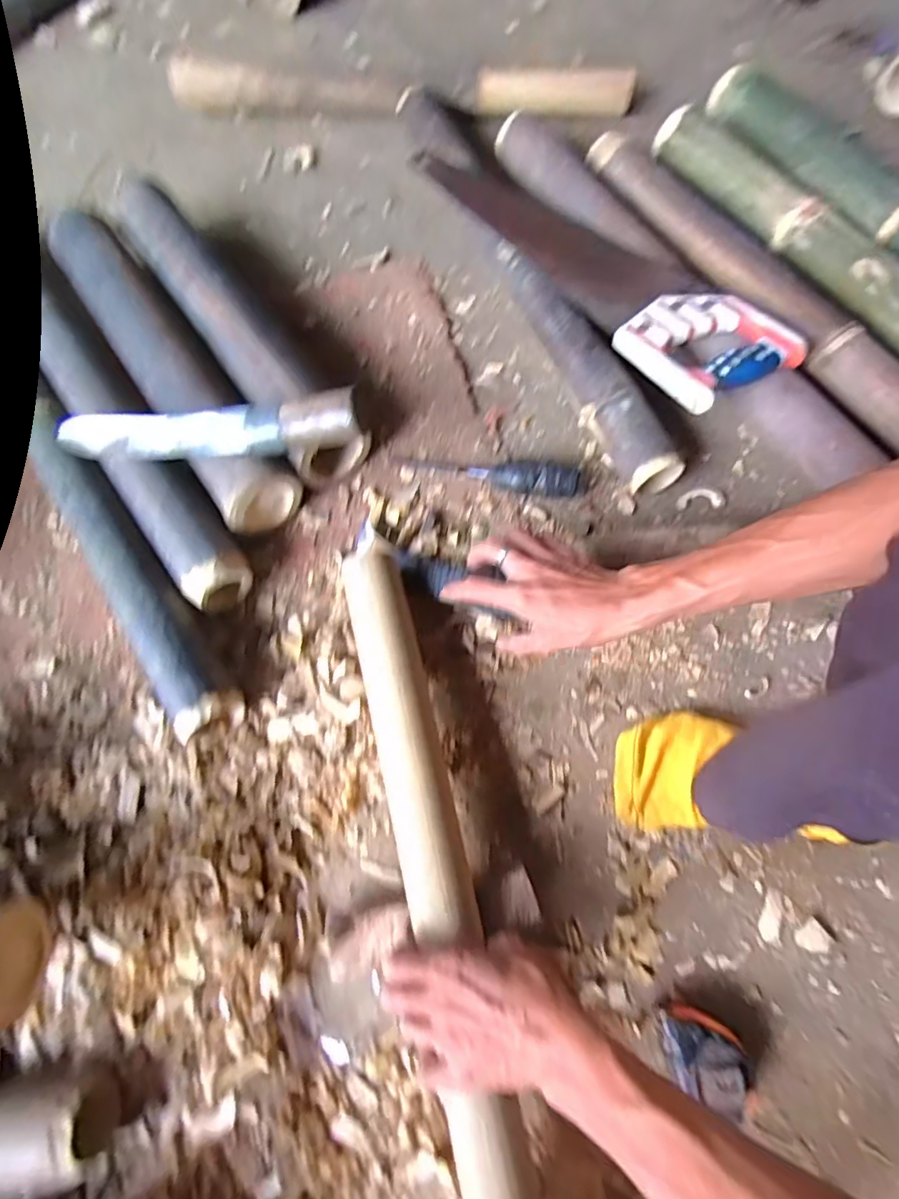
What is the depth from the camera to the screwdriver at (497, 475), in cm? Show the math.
Opposite edges: (396, 464), (584, 468)
True size across the line of sight ~ 19.7 cm
Size in the image = sqrt((584 - 396)**2 + (468 - 464)**2) = 188 px
Focal length ~ 560 px
Depth = focal length * true size / size in the image = 560 * 19.7 / 188 = 58.7 cm
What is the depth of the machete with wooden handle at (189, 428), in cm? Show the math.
Opposite edges: (64, 448), (357, 417)
True size across the line of sight ~ 27.6 cm
Size in the image = sqrt((357 - 64)**2 + (448 - 417)**2) = 295 px
Depth = focal length * true size / size in the image = 560 * 27.6 / 295 = 52.4 cm
